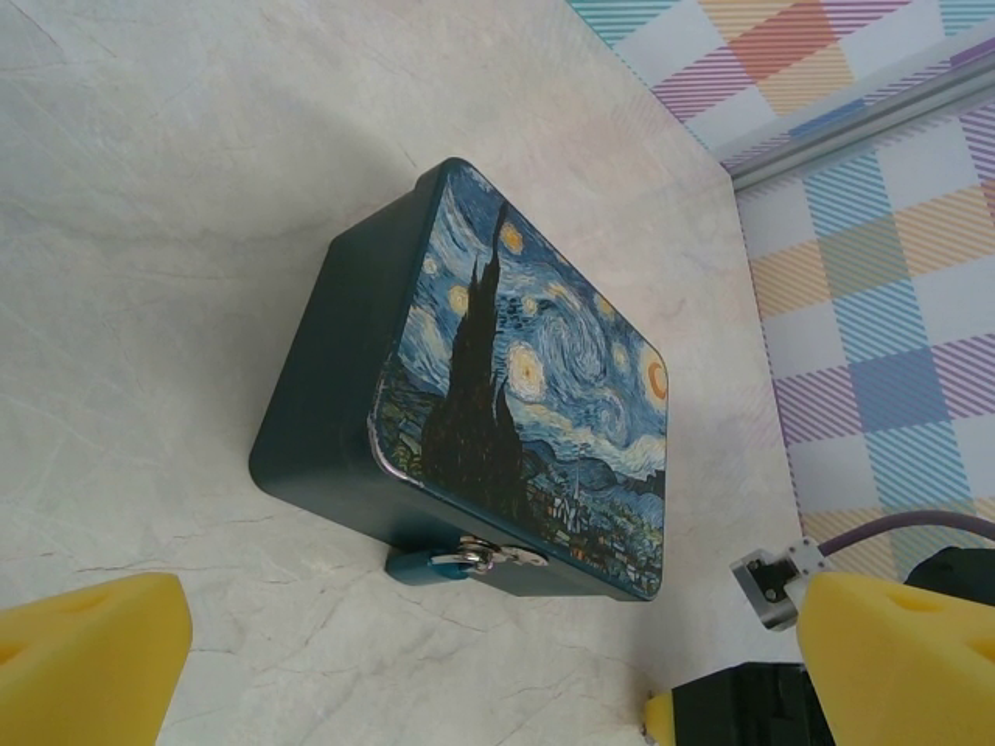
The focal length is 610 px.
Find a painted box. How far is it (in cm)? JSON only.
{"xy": [464, 392], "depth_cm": 20.3}
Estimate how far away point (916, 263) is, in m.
0.731
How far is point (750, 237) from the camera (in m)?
0.870
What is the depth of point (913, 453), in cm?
70.3
